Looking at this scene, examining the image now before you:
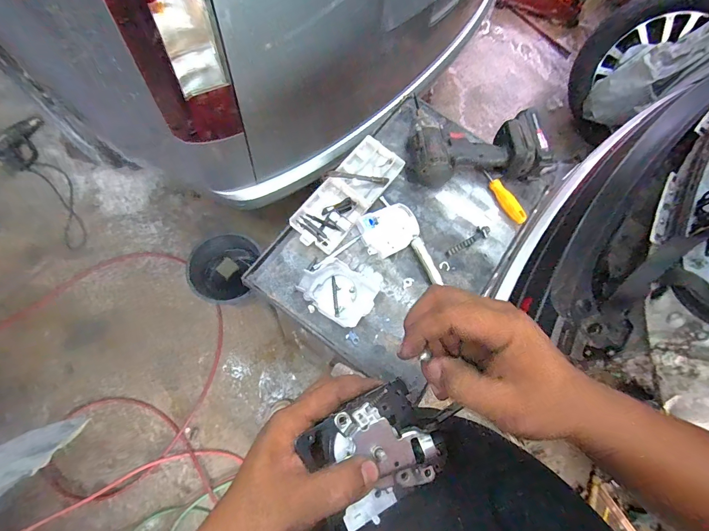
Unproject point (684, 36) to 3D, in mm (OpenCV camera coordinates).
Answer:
(1178, -817, 1264)

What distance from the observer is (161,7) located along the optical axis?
1.960ft

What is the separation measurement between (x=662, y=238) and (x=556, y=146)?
1150mm

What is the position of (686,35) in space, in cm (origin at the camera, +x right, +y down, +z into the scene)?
(118.2, -82.1, 126.2)

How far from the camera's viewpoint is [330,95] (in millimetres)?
1069

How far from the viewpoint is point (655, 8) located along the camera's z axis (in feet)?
4.566

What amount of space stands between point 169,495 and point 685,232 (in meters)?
1.663

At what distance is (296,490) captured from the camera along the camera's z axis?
0.228 meters

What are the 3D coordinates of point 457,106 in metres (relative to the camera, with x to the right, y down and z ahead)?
(0.512, -0.797, 1.769)

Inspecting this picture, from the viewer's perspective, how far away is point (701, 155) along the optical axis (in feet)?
2.994

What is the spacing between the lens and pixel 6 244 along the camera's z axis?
1440 mm

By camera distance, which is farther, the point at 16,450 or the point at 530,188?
the point at 16,450

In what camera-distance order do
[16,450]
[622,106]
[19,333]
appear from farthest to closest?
[622,106] > [19,333] > [16,450]

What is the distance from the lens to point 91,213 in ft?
4.853

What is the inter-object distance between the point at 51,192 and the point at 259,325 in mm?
1084

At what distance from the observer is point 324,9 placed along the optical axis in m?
0.892

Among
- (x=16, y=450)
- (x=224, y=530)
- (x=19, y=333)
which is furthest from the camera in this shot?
(x=19, y=333)

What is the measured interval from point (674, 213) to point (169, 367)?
1.598 meters

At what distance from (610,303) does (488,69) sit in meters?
1.447

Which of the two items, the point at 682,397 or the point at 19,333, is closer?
the point at 682,397

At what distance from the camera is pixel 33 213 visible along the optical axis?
4.879 feet

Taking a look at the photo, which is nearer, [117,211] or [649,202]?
[649,202]

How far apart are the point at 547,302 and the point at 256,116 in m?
1.006
